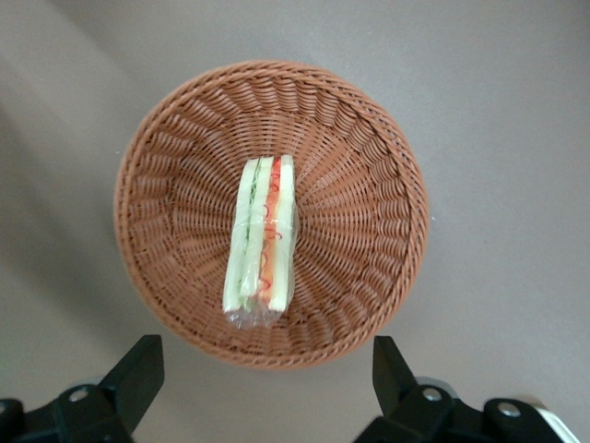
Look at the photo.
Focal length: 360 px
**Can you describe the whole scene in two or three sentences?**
A round, brown wicker basket sits on a plain grey surface, with a sandwich in clear wrapping lying inside it. The sandwich has white bread with green and orange-red fillings. Two black gripper fingers reach in from the bottom of the view.

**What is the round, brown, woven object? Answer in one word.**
Basket

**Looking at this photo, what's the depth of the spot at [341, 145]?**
35.3 centimetres, roughly.

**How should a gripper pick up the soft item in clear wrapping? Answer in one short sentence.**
Grip it gently by its sides so it doesn't get squashed.

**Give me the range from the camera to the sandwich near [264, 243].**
Looks like 29.2 centimetres.

